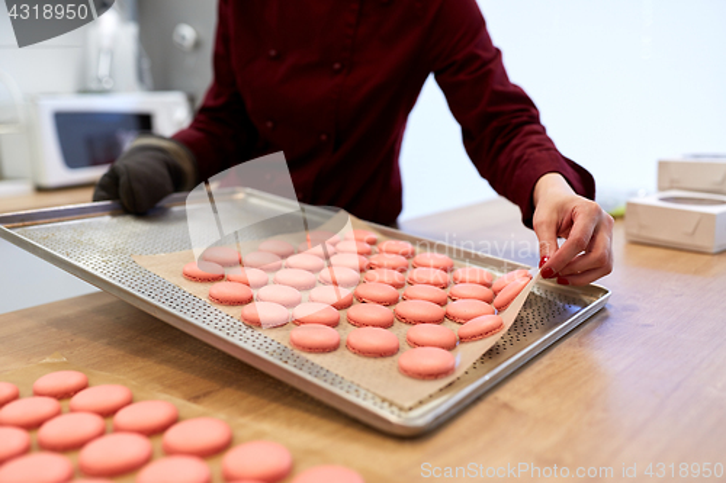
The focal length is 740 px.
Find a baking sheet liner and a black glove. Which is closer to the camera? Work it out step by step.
Baking sheet liner: at (344, 358), depth ≈ 56.0 cm
Black glove: at (147, 174), depth ≈ 85.0 cm
Depths: 56.0 < 85.0
Closer to the camera: baking sheet liner
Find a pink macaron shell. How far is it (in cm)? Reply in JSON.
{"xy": [115, 454], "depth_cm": 46.6}
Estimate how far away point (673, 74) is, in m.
1.191
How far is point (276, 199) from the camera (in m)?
0.912
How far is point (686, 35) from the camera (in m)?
1.157
